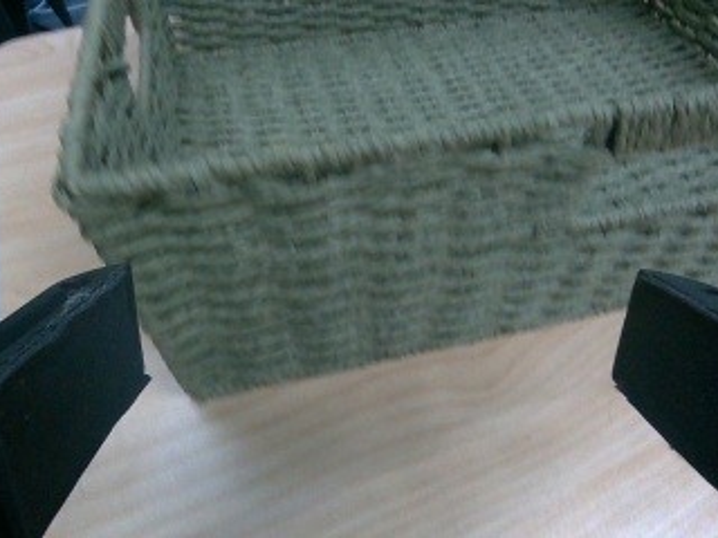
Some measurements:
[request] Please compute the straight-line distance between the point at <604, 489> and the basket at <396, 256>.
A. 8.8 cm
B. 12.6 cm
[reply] B
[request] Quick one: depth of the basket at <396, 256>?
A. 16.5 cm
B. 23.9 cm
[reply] A
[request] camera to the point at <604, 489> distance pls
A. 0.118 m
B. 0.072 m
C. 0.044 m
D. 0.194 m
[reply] D
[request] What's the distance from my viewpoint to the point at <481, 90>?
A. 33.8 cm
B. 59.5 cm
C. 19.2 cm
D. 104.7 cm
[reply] A
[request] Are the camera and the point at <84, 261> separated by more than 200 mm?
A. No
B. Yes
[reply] B
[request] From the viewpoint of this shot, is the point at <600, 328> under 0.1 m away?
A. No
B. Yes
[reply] A
